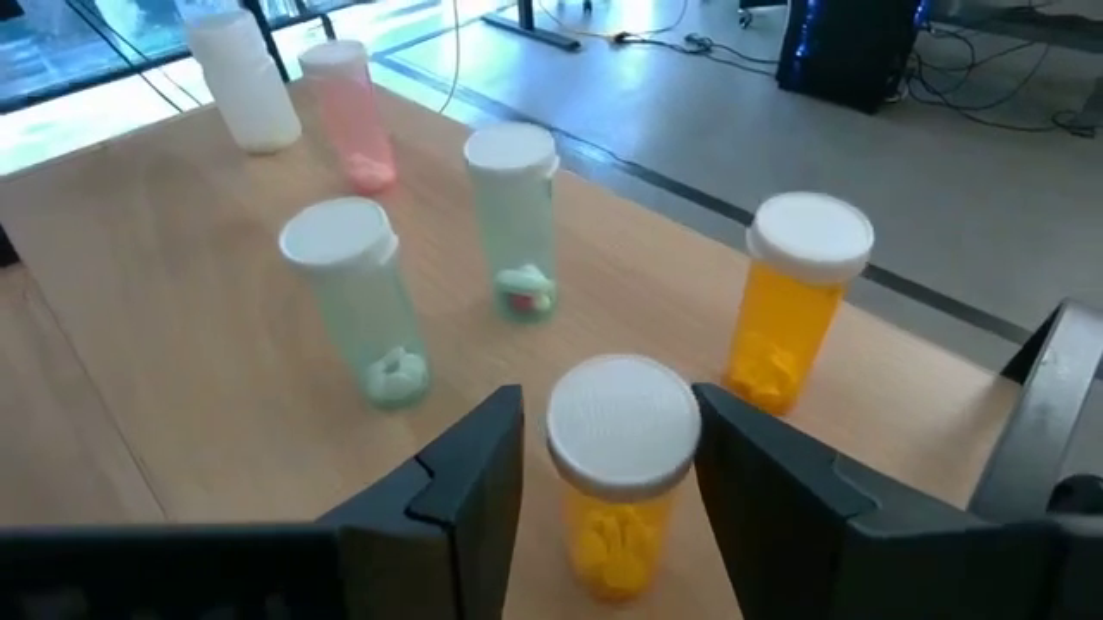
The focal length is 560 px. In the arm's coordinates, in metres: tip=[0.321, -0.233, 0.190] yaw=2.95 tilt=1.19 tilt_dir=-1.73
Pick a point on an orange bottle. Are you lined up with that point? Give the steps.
Orange bottle: at (617, 471)
Where the gripper would land if lowered straight down: (618, 404)
Error right in the picture ~ -0.001 m
Error up in the picture ~ -0.022 m
Picture right, in the arm's axes = (cos(yaw), sin(yaw)) = (cos(2.95), sin(2.95)) = (-0.982, 0.190)
Picture up, in the arm's axes = (-sin(yaw), cos(yaw)) = (-0.190, -0.982)
Move = error right * picture right + error up * picture up = -0.001 * (-0.982, 0.190) + (-0.022) * (-0.190, -0.982) = (0.005, 0.021) m
Goal = tip + move = (0.321, -0.233) + (0.005, 0.021) = (0.326, -0.212) m
Distance to move = sqrt(0.005**2 + 0.021**2) = 0.022 m
Lined up (within 0.02 m)? 0.022 >= 0.02, so no
